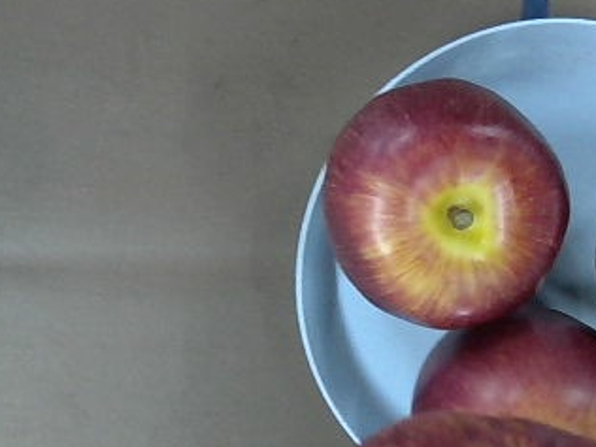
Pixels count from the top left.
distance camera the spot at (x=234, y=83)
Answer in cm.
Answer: 32.1 centimeters
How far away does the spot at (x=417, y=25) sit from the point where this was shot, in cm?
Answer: 31.5 centimeters
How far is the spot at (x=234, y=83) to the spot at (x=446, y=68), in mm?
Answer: 76 millimeters
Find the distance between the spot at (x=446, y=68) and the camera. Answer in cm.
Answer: 30.1 centimeters
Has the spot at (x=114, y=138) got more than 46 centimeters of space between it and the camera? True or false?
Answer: False
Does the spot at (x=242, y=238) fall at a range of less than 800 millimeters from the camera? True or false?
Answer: True
